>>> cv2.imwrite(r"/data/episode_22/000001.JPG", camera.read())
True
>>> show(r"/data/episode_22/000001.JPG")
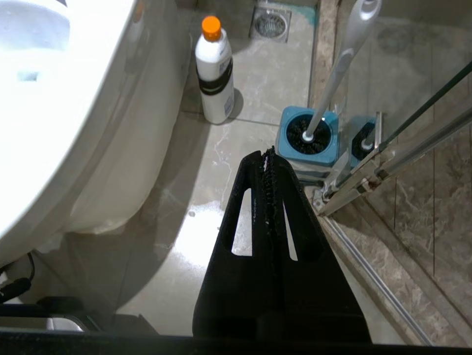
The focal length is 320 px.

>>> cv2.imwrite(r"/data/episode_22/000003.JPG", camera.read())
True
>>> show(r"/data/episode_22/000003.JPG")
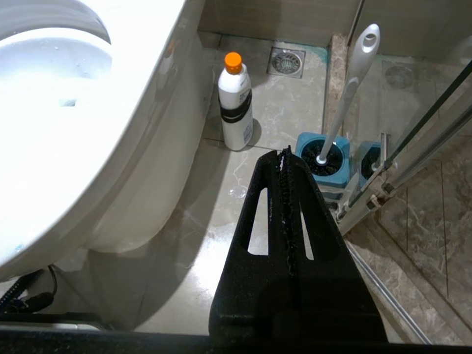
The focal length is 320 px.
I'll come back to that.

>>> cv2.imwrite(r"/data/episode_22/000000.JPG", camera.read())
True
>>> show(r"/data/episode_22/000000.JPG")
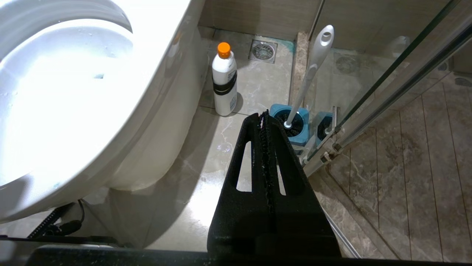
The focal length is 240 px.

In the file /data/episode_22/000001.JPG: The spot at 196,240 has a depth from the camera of 599mm.
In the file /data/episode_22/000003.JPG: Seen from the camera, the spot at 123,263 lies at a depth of 628mm.
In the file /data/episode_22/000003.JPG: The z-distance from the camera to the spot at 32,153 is 485mm.
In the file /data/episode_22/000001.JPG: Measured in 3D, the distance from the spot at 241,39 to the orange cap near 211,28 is 345mm.
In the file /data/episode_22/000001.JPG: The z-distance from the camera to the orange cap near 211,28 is 446mm.
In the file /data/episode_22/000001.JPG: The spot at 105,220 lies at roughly 557mm from the camera.
